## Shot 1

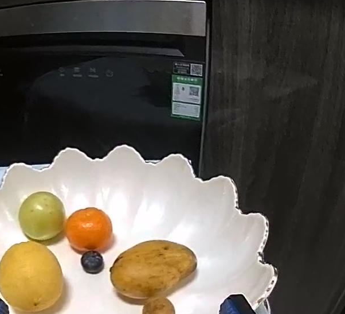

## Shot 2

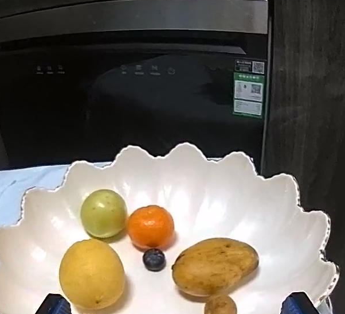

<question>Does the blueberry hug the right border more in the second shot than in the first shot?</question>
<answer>yes</answer>
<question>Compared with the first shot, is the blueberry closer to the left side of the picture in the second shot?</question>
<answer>no</answer>
